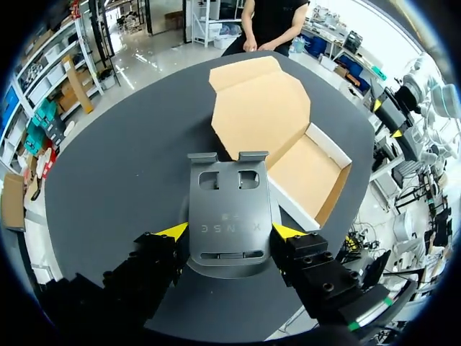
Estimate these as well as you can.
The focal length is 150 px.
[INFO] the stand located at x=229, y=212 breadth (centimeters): 5.6
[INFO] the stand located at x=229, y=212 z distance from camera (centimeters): 9.4
